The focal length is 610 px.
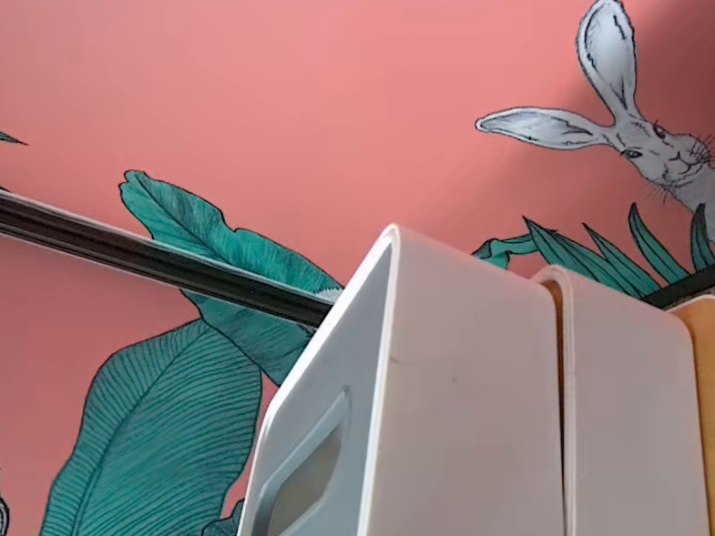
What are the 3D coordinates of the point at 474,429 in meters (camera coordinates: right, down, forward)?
(0.032, 0.041, 0.162)

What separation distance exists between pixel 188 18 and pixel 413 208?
25.1cm

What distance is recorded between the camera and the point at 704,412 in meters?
0.194

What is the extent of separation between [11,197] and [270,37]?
0.471 m

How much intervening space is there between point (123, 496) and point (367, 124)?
0.514m

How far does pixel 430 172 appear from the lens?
0.603 metres

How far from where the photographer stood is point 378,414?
15.6cm

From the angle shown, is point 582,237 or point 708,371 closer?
point 708,371

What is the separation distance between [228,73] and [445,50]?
19.3cm

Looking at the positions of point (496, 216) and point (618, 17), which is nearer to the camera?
point (618, 17)

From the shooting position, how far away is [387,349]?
0.537 ft

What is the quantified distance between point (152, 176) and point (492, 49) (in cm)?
42.2

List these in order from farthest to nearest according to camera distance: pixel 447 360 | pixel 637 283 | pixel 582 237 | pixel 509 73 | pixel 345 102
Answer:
pixel 637 283
pixel 582 237
pixel 345 102
pixel 509 73
pixel 447 360

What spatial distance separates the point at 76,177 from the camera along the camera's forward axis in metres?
0.785

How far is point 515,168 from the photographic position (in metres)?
0.561

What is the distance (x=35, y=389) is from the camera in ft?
2.665

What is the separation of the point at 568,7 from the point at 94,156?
522mm

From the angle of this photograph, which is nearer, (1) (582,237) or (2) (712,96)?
(2) (712,96)

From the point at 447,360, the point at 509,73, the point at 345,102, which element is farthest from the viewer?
the point at 345,102

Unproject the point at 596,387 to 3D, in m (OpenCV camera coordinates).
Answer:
(0.076, 0.035, 0.180)

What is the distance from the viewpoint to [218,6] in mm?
512

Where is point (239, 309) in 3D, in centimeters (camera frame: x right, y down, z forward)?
(-14.8, 5.8, 91.4)

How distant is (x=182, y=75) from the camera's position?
59.1 centimetres
